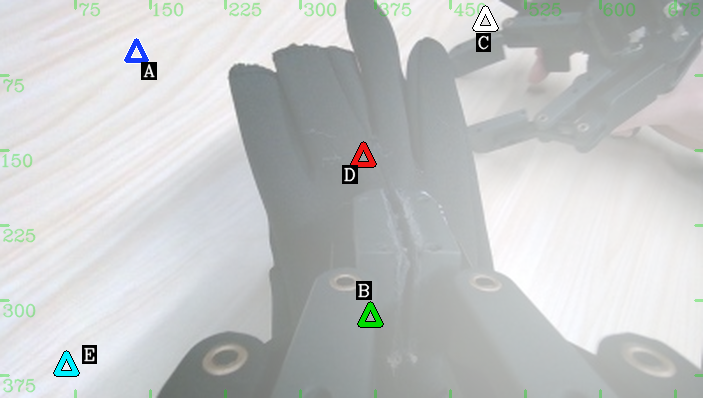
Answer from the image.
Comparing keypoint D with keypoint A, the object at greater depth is keypoint A.
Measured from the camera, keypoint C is 33.7 cm away.
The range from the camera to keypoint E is 15.5 cm.
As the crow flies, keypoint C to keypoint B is 34.7 cm.
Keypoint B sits 6.3 cm from the camera.
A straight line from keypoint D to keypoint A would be 19.5 cm long.
